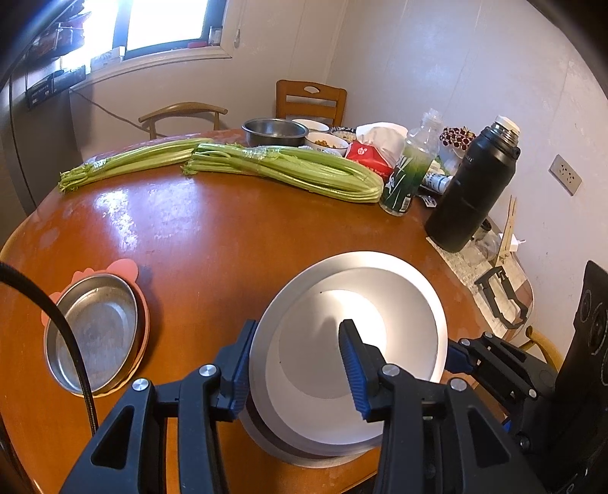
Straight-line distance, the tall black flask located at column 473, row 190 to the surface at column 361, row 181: 21.8 centimetres.
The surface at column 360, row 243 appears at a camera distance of 37.3 centimetres.
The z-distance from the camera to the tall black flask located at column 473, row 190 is 31.5 centimetres.
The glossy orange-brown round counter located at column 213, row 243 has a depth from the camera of 31.3 centimetres.
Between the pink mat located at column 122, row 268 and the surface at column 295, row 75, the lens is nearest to the pink mat located at column 122, row 268.
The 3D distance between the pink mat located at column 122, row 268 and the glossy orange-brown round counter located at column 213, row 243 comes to 13.6 centimetres.
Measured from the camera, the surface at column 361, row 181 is 41.4 centimetres away.
